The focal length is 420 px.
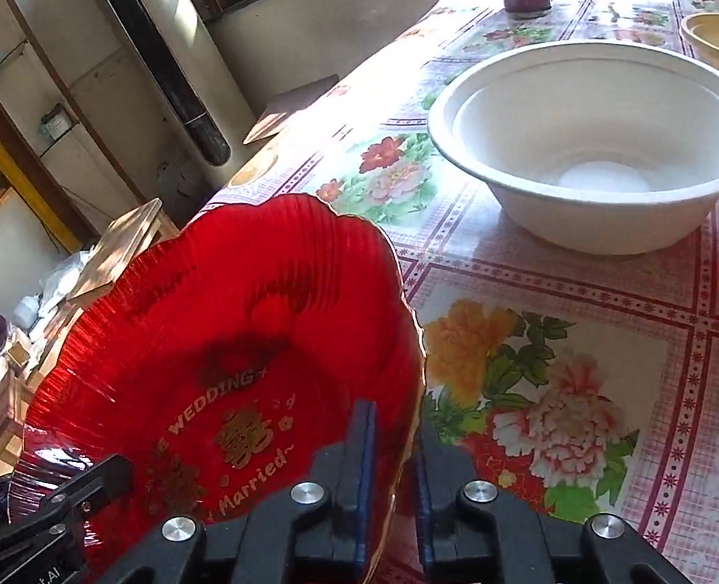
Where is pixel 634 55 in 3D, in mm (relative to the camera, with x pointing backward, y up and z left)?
(-164, 130, -145)

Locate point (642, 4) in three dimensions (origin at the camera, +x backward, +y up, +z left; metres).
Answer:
(-0.349, 0.375, -0.351)

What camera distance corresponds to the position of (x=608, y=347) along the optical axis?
130 mm

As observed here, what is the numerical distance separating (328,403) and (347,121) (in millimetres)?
238

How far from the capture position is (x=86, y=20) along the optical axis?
128.1cm

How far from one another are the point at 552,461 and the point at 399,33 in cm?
157.1

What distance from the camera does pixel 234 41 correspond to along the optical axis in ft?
5.437

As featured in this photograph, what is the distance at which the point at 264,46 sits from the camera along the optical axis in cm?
162.5

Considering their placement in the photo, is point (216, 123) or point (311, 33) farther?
point (216, 123)

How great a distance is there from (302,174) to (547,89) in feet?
0.555

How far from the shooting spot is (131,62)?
1556mm

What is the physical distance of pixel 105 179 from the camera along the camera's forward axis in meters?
1.622

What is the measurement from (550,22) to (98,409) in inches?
20.93

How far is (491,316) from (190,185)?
2161 millimetres

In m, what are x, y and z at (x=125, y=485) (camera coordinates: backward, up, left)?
(-0.160, -0.089, 0.112)

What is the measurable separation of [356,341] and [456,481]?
0.257ft

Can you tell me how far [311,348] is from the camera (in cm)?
17.2

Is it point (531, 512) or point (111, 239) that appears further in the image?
point (111, 239)

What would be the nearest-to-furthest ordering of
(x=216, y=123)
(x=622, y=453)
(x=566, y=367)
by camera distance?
(x=622, y=453)
(x=566, y=367)
(x=216, y=123)

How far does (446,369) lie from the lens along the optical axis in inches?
5.98

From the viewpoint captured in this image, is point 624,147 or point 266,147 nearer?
point 624,147

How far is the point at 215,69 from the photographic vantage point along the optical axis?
62.67 inches

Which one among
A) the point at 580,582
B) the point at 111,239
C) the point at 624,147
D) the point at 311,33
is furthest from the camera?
the point at 311,33
